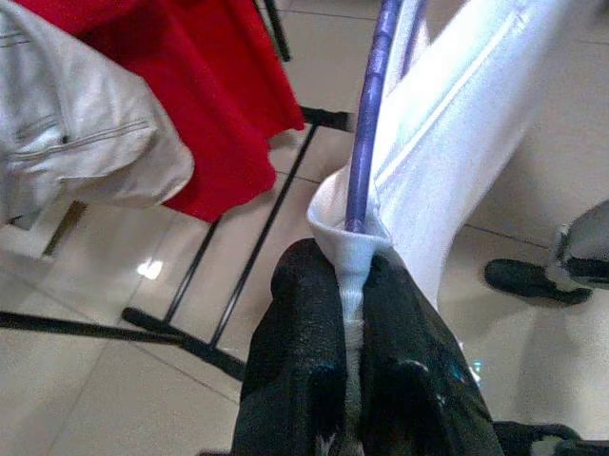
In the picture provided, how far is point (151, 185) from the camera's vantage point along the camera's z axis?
0.57 meters

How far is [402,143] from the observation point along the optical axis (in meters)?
0.09

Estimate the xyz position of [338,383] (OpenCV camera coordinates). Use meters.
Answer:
(0.005, 0.024, 0.060)

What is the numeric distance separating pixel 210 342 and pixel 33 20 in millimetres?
732

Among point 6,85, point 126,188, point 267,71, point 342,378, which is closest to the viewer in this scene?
point 342,378

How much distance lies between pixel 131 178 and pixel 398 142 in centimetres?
50.3

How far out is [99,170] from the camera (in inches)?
16.83

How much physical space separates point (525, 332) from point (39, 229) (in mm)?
1231

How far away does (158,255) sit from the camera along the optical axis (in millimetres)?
1042

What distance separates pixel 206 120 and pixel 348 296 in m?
0.61

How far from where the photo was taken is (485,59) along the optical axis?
120mm

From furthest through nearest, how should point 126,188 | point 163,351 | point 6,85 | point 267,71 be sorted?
point 163,351
point 267,71
point 126,188
point 6,85

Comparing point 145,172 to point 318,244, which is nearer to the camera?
point 318,244

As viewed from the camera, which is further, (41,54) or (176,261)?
(176,261)

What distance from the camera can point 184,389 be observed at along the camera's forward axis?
34.98 inches

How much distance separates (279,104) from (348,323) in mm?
782

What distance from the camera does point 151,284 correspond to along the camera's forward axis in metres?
1.02

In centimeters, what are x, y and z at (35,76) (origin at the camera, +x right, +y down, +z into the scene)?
(-23.9, -13.6, 33.6)

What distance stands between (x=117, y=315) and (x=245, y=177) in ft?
1.86

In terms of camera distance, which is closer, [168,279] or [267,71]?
[267,71]

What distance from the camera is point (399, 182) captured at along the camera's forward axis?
9.7 centimetres

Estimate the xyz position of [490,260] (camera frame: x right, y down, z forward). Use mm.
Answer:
(392, 65, 822)

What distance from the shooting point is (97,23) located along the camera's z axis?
1.353 feet
